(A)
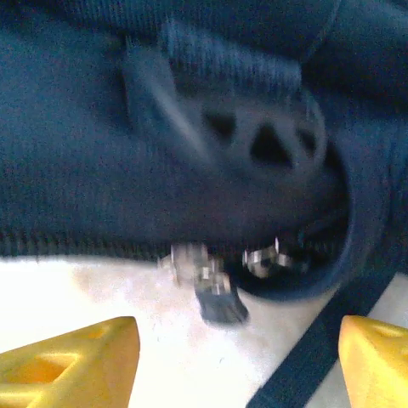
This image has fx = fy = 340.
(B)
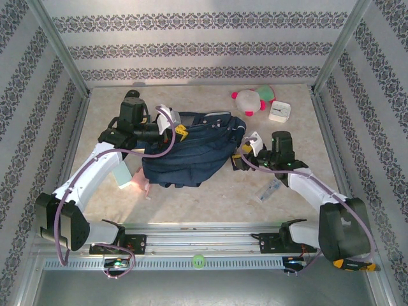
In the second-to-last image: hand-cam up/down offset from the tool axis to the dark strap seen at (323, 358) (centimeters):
9.7 down
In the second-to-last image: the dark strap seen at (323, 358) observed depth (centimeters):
20.1
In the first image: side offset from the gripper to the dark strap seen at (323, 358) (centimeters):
5.1 to the right
